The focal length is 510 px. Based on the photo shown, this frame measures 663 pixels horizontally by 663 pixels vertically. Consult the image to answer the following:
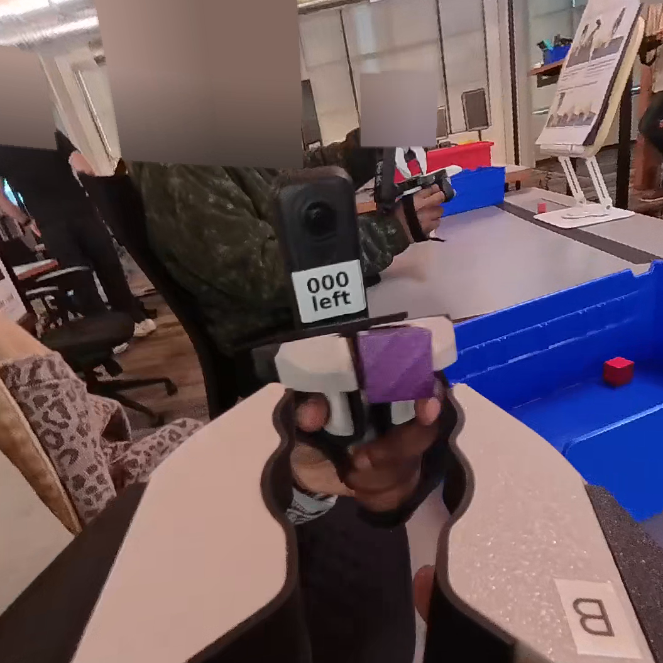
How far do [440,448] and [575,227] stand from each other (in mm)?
1049

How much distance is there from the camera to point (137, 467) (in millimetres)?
381

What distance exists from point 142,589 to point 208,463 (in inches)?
1.17

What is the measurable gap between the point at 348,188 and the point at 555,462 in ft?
0.711

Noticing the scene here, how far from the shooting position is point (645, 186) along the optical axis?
4.774 meters

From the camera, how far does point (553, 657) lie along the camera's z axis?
0.183ft

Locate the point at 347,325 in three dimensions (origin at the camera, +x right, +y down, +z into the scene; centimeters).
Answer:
(1.0, -0.1, 26.6)

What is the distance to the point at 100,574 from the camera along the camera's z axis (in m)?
0.073

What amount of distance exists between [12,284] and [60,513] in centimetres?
74.7

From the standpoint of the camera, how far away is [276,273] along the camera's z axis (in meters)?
0.965

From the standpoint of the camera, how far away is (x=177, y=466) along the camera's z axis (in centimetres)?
9.7

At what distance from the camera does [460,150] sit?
1.933m

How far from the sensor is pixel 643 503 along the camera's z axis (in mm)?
308

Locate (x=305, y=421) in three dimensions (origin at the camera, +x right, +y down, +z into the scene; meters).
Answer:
(-0.010, 0.038, 0.203)

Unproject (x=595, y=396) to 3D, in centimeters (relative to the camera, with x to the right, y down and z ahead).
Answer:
(26.2, 6.6, 47.6)

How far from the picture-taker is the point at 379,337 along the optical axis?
0.149 m
